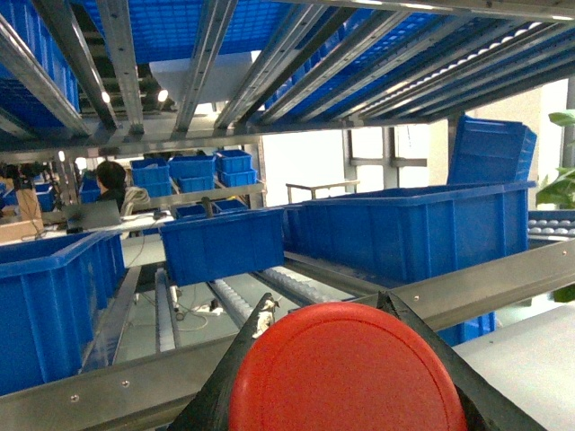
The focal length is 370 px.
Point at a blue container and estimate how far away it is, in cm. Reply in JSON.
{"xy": [210, 249], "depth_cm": 99.6}
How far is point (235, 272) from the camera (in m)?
1.03
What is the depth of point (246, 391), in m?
0.06
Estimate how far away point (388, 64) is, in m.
0.89
